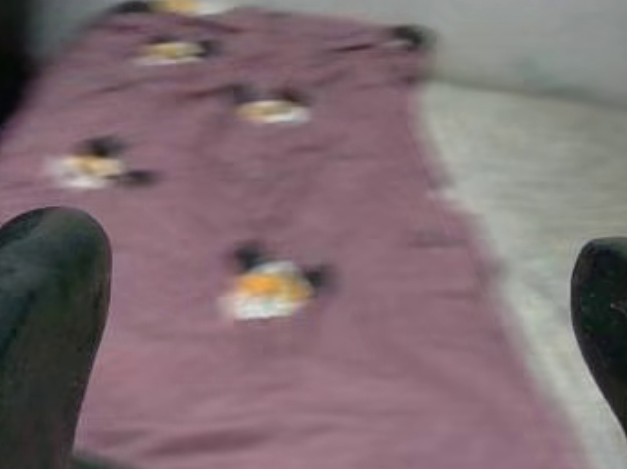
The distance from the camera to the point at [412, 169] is 98.3cm.
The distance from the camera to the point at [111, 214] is 79.1cm.
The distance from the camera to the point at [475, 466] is 55.3cm.
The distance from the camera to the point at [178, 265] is 73.1cm.
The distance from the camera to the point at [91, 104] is 99.1cm.
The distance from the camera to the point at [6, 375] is 6.6cm.
